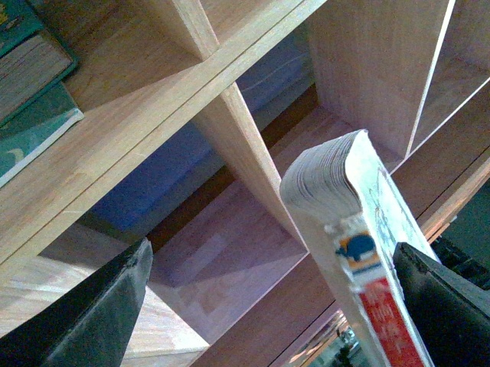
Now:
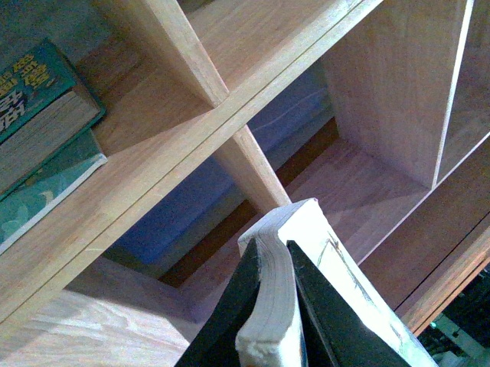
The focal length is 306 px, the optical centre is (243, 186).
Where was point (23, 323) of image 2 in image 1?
out of view
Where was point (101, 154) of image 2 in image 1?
[76, 109]
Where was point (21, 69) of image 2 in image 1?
out of view
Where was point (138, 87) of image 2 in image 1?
[115, 36]
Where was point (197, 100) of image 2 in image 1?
[183, 52]
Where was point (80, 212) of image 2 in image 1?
[56, 171]
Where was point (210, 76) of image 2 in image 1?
[201, 24]
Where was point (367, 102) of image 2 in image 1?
[349, 68]
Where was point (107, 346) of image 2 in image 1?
hidden
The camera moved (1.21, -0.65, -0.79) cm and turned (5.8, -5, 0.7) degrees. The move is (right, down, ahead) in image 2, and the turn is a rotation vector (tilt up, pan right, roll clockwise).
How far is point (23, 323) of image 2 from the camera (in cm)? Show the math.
Match in image 1: out of view, so can't triangulate
Depth by eye ≈ 24.8 cm
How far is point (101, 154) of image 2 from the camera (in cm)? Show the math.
Match in image 1: (76, 109)
Lens distortion: small
With the camera's turn undone = (76, 109) rotated by (-5.8, 5, -0.7) degrees = (111, 145)
Disparity in x = 111 − 101 = 10 px
Pixels from centre = 111 − 243 = -132 px
Depth = (focal length × move right − pixels from centre × move ahead) ÷ disparity = (306 × 1.21 − (-132) × (-0.79)) ÷ 10 = (370.26 − 104.28) ÷ 10 = 265.98 ÷ 10 = 26.6 cm
